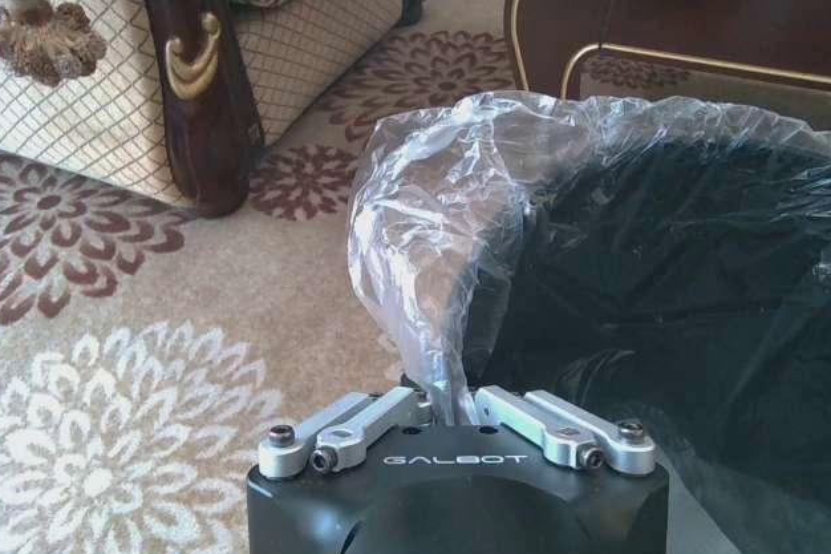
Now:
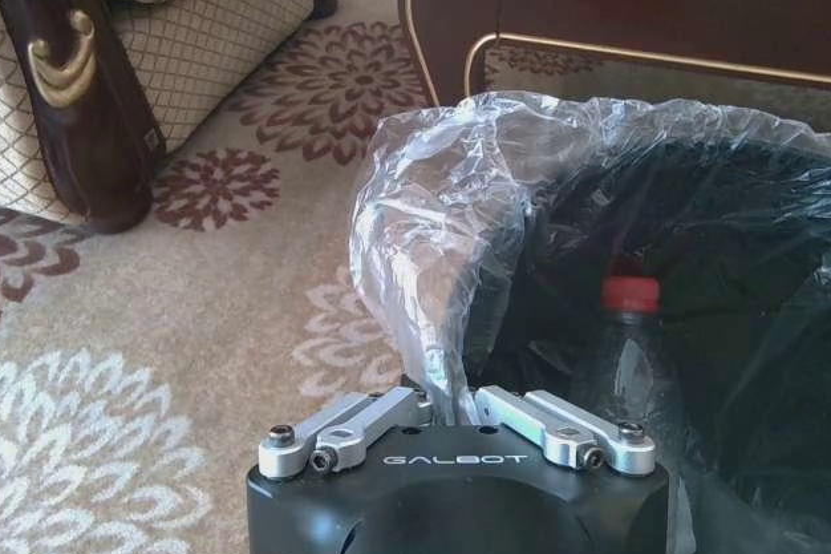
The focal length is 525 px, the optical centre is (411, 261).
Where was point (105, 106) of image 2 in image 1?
[221, 100]
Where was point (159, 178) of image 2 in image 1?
[256, 169]
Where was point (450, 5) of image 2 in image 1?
[555, 16]
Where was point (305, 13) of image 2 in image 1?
[393, 21]
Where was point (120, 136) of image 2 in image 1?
[230, 128]
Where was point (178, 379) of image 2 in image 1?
[272, 355]
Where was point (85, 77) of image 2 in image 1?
[209, 73]
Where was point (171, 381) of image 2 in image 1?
[266, 357]
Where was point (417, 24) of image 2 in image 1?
[520, 34]
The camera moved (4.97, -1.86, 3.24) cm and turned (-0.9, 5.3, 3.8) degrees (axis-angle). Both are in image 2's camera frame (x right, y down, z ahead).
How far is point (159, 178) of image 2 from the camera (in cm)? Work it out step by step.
Match in image 1: (256, 169)
Lens distortion: small
Corrected for the turn = (256, 169) rotated by (0.9, -5.3, -3.8) degrees = (195, 170)
Parallax in x = 195 - 159 = 36 px
Pixels from centre = 195 - 411 = -216 px
Depth = (focal length · move right - pixels from centre · move ahead) / parallax = (525 · 4.97 - (-216) · 3.24) / 36 = (2609.25 - (-699.84)) / 36 = 3309.09 / 36 = 91.9 cm
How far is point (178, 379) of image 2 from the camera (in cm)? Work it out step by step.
Match in image 1: (272, 355)
Lens distortion: small
Corrected for the turn = (272, 355) rotated by (0.9, -5.3, -3.8) degrees = (226, 360)
Parallax in x = 226 - 178 = 48 px
Pixels from centre = 226 - 411 = -185 px
Depth = (focal length · move right - pixels from centre · move ahead) / parallax = (525 · 4.97 - (-185) · 3.24) / 48 = (2609.25 - (-599.4)) / 48 = 3208.65 / 48 = 66.8 cm
